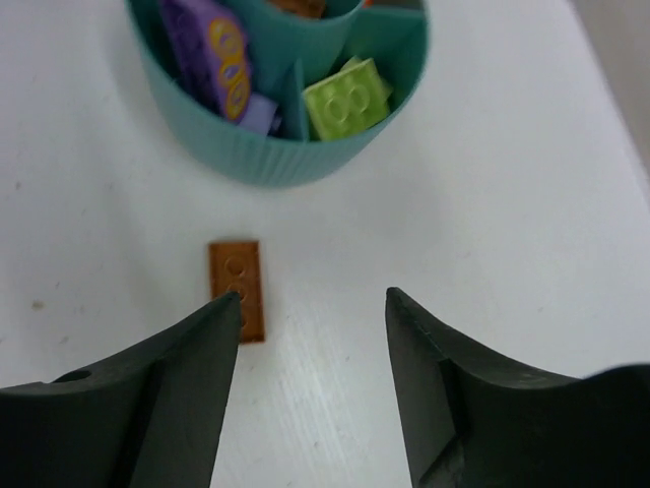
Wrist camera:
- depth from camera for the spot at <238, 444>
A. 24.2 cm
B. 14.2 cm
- A. 24.2 cm
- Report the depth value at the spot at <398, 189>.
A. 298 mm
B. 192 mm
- A. 298 mm
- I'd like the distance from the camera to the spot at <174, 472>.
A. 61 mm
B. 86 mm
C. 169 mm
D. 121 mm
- B. 86 mm
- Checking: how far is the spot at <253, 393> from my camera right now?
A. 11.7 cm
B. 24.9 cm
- B. 24.9 cm
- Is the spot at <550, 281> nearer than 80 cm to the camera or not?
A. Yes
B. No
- A. Yes
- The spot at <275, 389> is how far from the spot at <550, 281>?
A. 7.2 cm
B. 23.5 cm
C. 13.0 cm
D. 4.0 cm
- B. 23.5 cm
